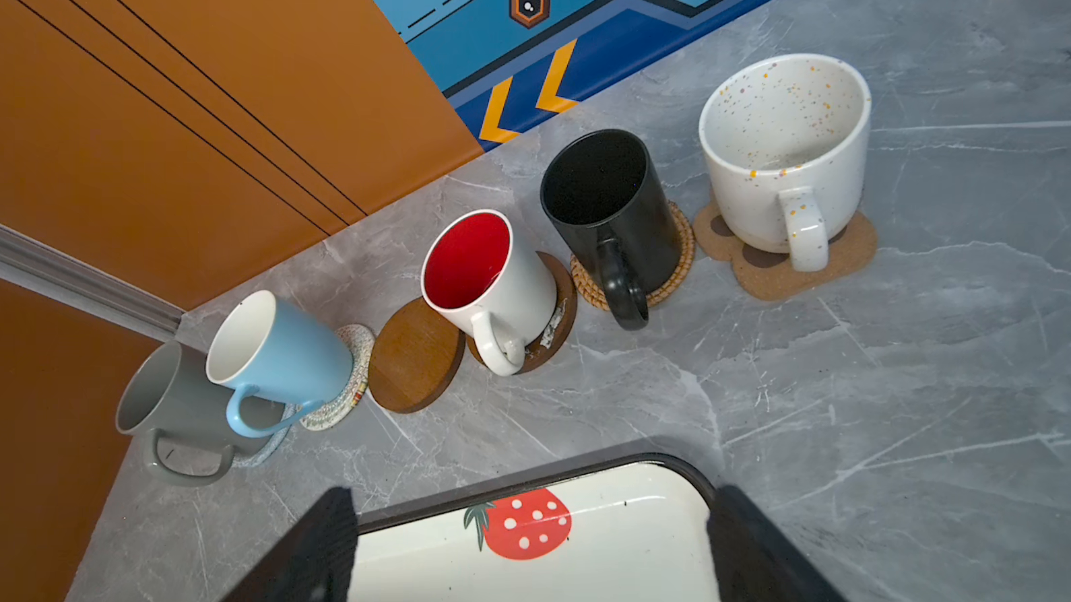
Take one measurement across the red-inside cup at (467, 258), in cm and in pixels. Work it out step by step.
True size: about 8.2 cm
Opposite edges: (433, 304), (499, 216)
Apparent size = sqrt((499 - 433)^2 + (304 - 216)^2) = 110 px
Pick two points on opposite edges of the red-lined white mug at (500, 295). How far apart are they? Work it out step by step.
True size: about 11.2 cm
Opposite edges: (441, 233), (539, 336)
Apparent size = sqrt((539 - 441)^2 + (336 - 233)^2) = 142 px
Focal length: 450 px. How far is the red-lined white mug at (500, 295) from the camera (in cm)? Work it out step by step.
Distance = focal length * true size / apparent size = 450 * 11.2 / 142 = 35.5 cm
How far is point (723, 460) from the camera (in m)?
0.280
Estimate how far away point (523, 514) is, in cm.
31.4
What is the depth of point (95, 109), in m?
0.504
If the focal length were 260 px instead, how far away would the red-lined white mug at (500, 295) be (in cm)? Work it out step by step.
Distance = focal length * true size / apparent size = 260 * 11.2 / 142 = 20.5 cm
